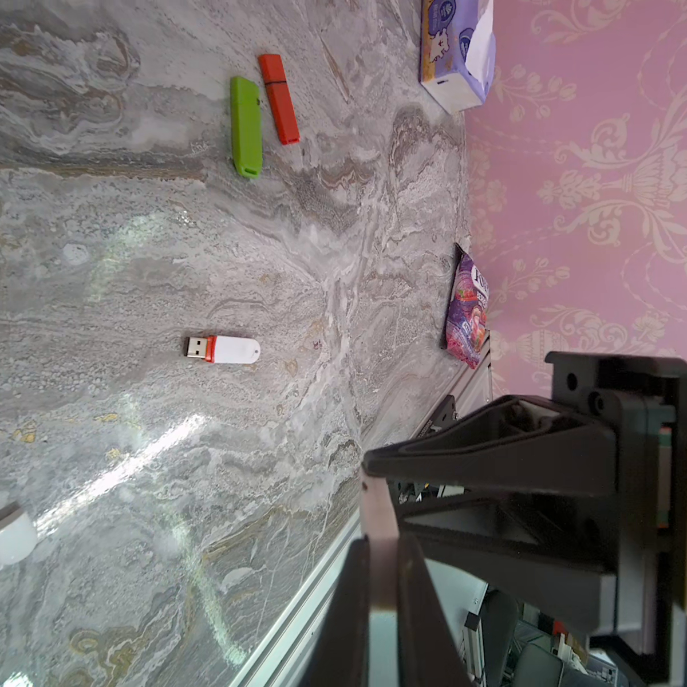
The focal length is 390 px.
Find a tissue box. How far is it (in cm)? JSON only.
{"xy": [459, 41], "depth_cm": 43.8}
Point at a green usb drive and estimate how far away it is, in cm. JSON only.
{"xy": [245, 91], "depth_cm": 25.9}
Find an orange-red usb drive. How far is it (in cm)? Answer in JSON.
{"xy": [268, 60], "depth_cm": 27.4}
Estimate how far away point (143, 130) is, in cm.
21.5
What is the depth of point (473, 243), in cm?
73.4
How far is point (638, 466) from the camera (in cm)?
12.0
